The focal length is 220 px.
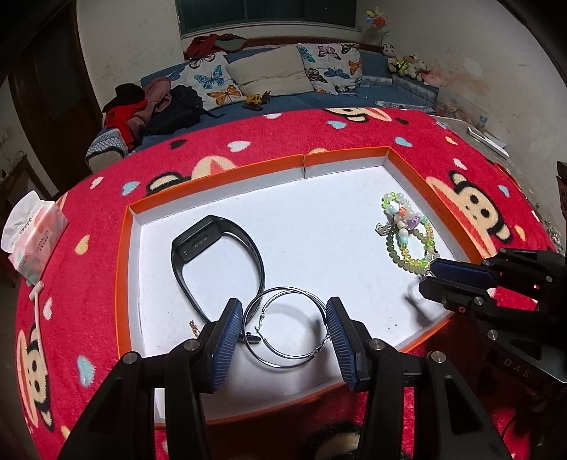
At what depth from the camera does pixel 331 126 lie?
301mm

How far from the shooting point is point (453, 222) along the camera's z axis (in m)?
0.17

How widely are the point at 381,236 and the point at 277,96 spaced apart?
4.878 feet

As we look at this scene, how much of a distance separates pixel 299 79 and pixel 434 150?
1.50m

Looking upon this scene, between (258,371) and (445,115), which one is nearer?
(258,371)

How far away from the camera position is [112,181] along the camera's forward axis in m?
0.25

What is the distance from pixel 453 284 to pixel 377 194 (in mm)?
131

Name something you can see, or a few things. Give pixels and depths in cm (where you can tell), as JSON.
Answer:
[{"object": "blue sofa carrying butterfly-print cushions", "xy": [209, 80], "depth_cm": 110.1}, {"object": "black rubber fitness band", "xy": [216, 255]}, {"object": "white floor", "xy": [340, 197], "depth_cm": 21.0}, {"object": "red plush monkey-print blanket", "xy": [283, 141], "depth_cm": 27.5}]

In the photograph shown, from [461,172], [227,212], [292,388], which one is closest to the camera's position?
[292,388]

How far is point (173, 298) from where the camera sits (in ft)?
0.50

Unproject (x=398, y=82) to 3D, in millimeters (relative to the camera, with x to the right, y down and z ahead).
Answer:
(1113, -1587, 1440)

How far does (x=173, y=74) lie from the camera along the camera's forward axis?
990 millimetres

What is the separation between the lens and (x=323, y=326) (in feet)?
0.47

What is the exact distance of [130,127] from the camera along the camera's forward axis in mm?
829

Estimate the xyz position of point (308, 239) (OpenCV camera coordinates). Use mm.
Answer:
(21, -6, 182)

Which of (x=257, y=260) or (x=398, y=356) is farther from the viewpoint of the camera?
(x=257, y=260)

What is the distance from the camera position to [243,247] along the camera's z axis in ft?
0.58

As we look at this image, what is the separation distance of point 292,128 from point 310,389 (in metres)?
0.32
